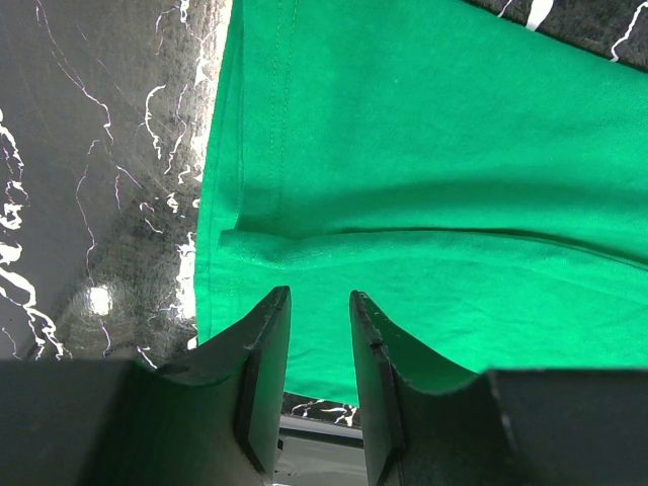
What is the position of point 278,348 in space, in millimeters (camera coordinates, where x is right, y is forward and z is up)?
(-13, 108, -28)

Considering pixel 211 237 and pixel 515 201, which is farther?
pixel 211 237

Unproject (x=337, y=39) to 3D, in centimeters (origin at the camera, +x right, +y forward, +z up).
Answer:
(0.5, 16.6, 8.7)

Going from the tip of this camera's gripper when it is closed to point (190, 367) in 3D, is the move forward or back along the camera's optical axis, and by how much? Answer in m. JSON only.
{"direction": "back", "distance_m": 0.075}

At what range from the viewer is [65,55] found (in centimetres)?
18.0

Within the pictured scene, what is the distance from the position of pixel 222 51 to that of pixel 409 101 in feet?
0.290

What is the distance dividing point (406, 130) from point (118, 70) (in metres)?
0.139

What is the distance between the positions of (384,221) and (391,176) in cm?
2.4

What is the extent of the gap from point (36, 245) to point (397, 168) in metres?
0.234

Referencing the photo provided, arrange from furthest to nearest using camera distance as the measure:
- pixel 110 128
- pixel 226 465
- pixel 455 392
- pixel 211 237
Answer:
1. pixel 211 237
2. pixel 110 128
3. pixel 226 465
4. pixel 455 392

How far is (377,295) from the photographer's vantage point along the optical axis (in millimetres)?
270

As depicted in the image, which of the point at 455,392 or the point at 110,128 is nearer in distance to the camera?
the point at 455,392

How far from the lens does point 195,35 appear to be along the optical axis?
0.173m

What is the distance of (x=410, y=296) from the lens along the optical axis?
27.0cm

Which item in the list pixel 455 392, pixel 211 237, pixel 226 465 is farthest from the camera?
pixel 211 237

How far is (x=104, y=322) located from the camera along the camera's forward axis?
0.994 ft

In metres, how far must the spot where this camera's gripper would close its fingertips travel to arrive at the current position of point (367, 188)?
0.083

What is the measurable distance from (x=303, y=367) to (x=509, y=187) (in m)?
0.211

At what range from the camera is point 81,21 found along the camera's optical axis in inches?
6.73

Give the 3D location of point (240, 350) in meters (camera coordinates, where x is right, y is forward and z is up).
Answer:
(-0.018, 0.085, -0.022)

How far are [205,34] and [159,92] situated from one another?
0.122ft

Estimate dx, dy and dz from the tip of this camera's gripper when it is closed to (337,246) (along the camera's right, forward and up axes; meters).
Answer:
(0.008, 0.053, 0.019)

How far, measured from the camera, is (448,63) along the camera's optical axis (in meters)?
0.171

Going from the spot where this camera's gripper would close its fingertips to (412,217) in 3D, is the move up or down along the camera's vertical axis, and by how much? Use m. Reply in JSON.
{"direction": "up", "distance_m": 0.035}

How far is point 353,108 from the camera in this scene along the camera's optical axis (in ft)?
0.611

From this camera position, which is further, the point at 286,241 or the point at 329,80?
the point at 286,241

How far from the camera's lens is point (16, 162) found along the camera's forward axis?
0.216 meters
